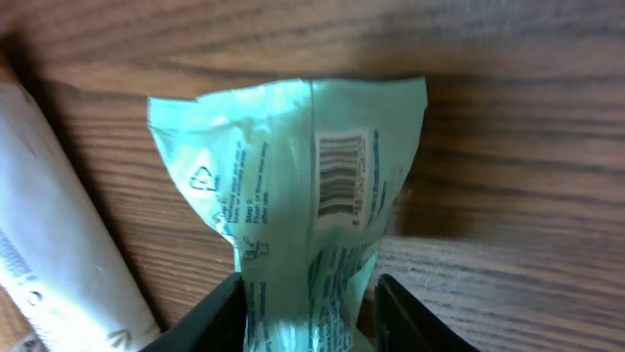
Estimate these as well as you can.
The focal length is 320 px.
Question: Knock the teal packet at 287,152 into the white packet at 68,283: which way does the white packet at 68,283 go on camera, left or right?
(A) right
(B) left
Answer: B

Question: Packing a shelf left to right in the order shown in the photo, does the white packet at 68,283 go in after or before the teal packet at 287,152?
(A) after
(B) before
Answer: B

